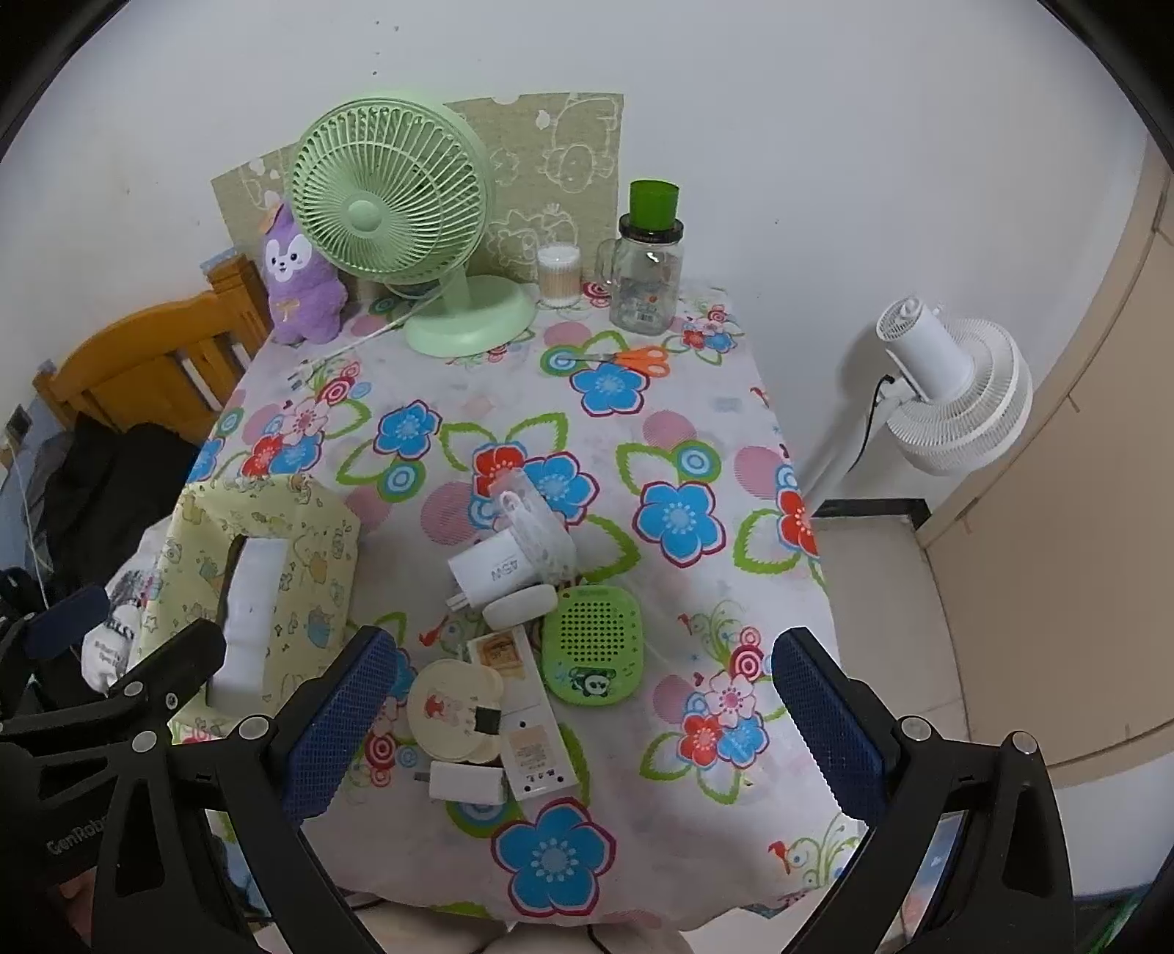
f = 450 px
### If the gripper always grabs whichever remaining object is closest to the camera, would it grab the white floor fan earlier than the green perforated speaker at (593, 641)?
no

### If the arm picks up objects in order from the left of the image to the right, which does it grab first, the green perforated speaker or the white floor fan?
the green perforated speaker

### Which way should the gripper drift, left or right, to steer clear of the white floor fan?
left

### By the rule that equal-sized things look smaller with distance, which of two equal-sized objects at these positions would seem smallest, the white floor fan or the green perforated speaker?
the white floor fan

